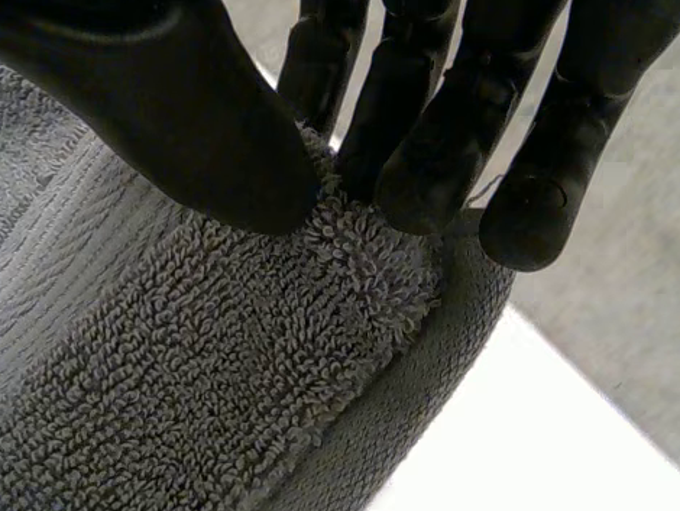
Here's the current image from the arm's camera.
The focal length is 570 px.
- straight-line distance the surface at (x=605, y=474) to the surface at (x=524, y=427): 85mm
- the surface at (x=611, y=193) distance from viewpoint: 565mm
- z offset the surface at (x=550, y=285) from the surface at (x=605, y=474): 140mm
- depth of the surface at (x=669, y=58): 523mm
